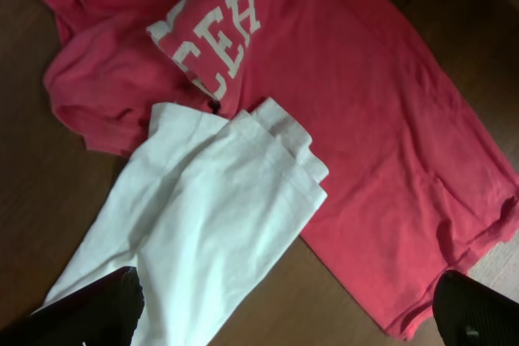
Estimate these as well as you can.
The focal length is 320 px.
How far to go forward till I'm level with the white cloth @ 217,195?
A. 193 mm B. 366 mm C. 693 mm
A. 193 mm
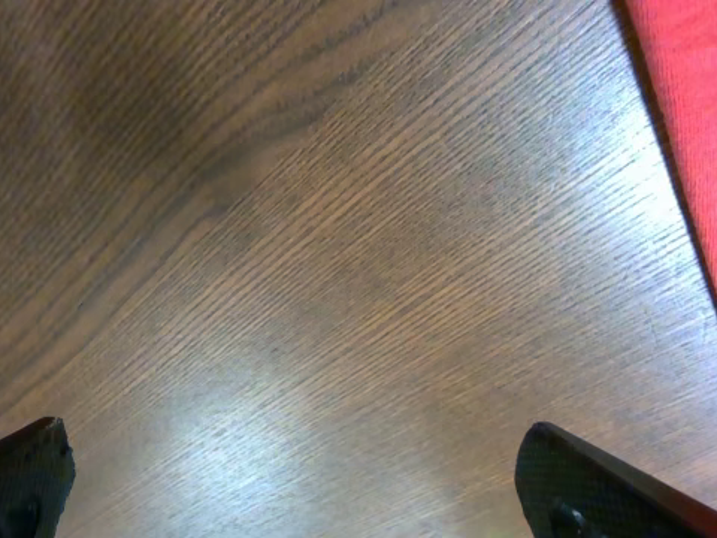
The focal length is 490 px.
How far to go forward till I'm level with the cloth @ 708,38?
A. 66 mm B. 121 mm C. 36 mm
A. 66 mm
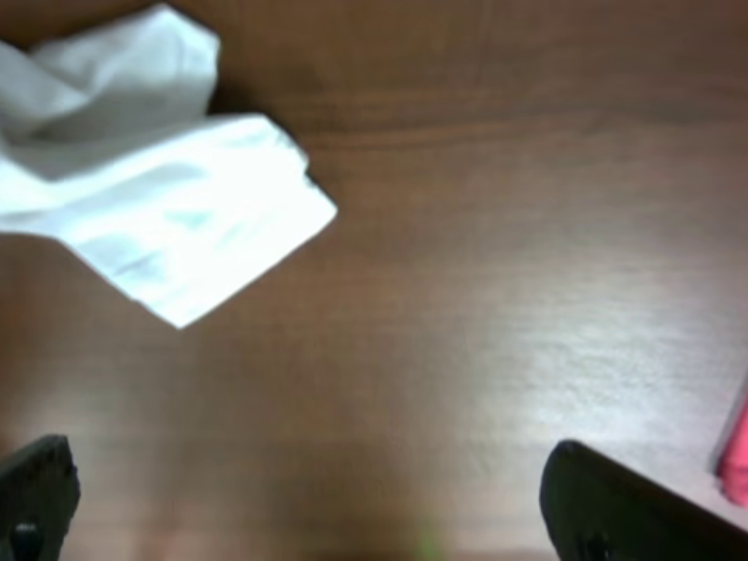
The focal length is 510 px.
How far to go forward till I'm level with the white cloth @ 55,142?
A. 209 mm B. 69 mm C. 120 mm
A. 209 mm
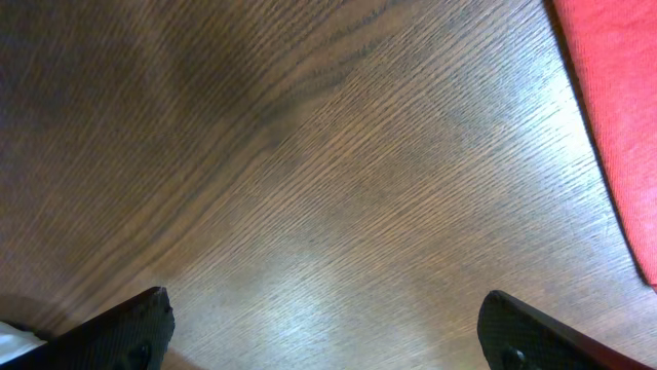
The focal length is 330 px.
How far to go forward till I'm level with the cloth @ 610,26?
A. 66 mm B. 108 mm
A. 66 mm
